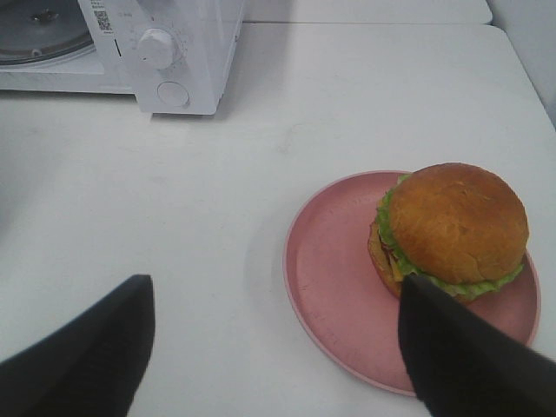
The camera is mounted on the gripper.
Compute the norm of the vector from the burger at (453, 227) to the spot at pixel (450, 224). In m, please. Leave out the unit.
0.003

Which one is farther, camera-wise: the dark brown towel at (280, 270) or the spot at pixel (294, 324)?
Not found

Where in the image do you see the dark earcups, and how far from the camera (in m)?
Not in the image

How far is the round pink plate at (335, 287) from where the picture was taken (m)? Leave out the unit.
0.384

